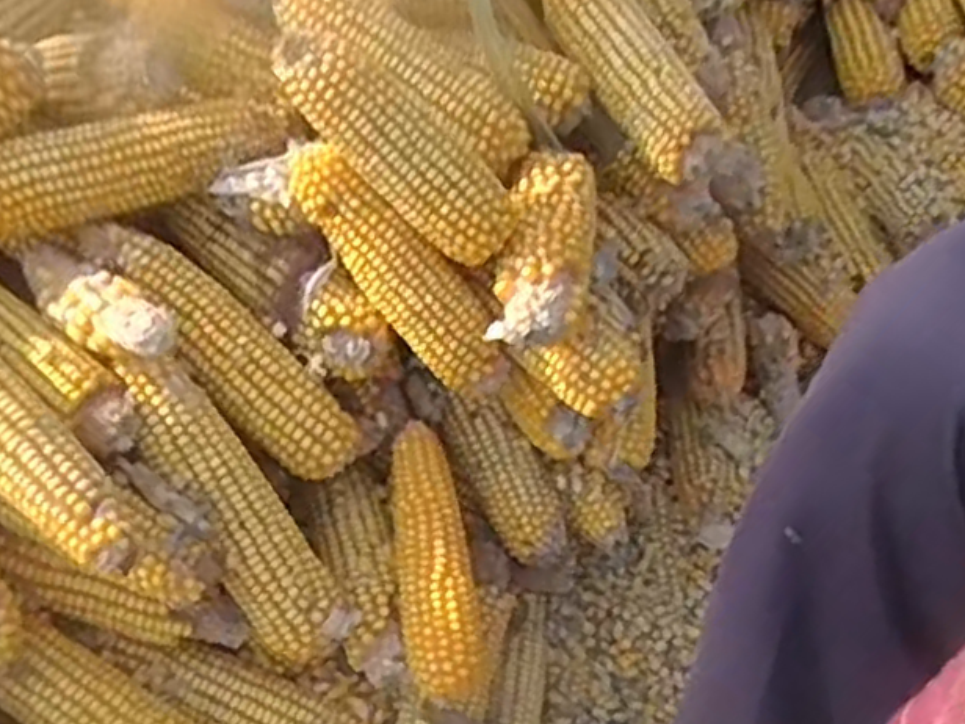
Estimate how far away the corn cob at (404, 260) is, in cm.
52.5
